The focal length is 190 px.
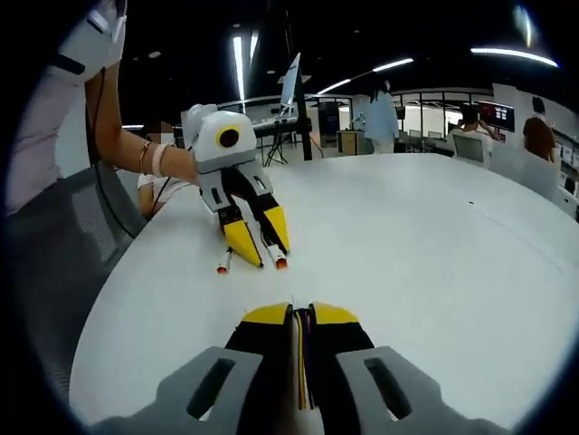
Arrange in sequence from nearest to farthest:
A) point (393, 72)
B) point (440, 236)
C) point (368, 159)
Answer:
point (440, 236) → point (368, 159) → point (393, 72)

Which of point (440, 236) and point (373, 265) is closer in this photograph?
point (373, 265)

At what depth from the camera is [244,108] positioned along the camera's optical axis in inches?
204.14

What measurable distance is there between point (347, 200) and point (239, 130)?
193 mm

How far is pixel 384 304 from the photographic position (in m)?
0.119

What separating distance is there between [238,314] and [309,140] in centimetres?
76.8

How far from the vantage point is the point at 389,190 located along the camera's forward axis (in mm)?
321

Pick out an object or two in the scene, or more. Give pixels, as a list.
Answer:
- socket cable (302, 358)

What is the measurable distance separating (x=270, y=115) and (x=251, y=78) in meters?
1.511

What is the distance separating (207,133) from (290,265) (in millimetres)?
166

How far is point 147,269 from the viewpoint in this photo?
0.584 feet

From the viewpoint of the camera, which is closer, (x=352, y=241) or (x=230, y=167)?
(x=352, y=241)

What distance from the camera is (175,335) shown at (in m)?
0.105

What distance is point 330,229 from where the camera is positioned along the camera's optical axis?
22.4cm

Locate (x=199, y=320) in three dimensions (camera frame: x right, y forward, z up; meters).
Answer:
(-0.074, 0.120, -0.076)

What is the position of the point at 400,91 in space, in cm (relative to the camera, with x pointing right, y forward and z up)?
(320.6, 420.0, 400.1)

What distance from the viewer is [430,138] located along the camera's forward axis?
363.6cm

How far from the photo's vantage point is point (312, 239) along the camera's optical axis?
0.208 meters
